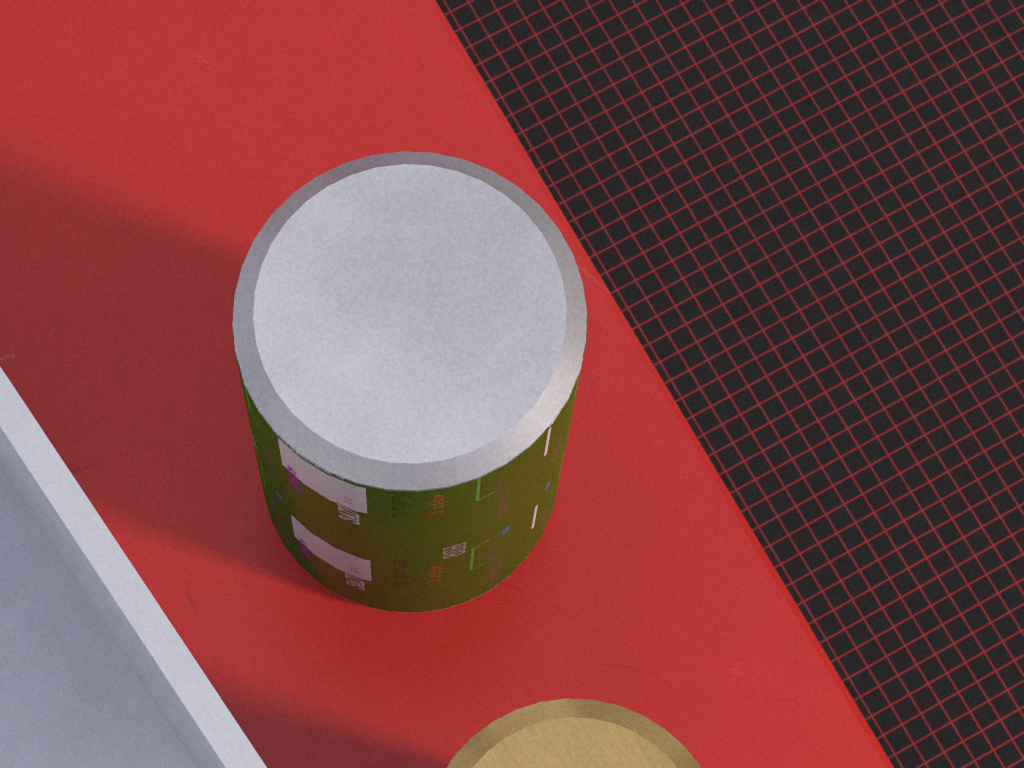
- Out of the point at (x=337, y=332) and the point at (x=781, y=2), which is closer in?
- The point at (x=337, y=332)
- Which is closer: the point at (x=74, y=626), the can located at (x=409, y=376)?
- The can located at (x=409, y=376)
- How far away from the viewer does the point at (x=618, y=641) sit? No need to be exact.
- ~26 inches
